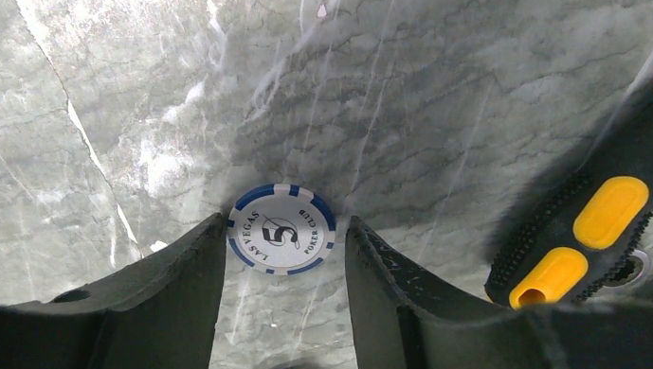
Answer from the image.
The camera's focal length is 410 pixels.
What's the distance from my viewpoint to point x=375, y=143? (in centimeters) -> 13.7
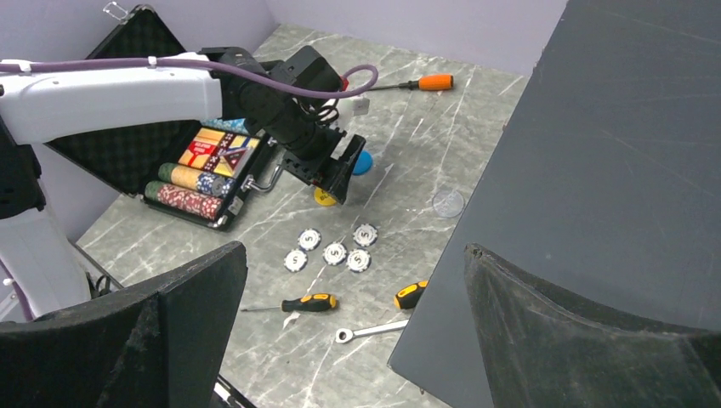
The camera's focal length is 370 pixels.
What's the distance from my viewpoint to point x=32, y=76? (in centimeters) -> 32.2
